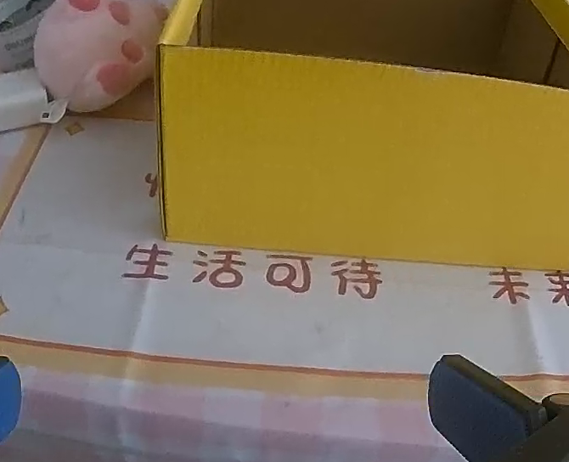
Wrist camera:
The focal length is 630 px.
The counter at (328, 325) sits 31.5 cm from the camera.
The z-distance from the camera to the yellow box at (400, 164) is 30.5 cm.
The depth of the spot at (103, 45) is 38.3 cm.
